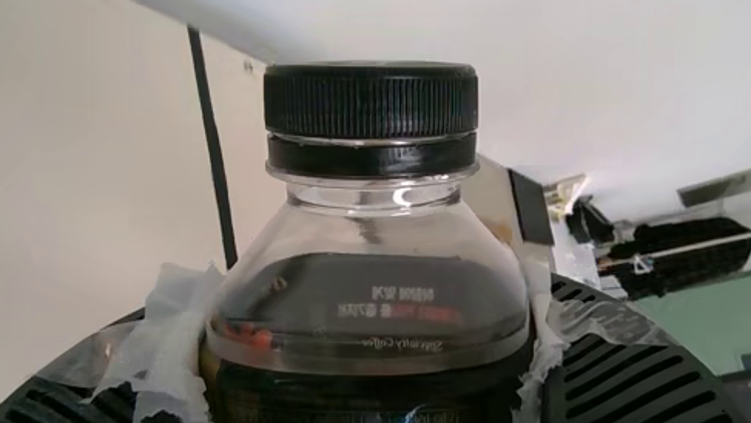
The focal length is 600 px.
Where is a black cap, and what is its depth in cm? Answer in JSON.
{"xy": [400, 119], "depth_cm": 9.3}
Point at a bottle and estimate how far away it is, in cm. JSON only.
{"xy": [366, 357], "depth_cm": 9.0}
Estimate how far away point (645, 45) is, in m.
0.939
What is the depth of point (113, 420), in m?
0.087
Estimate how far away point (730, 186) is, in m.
1.925
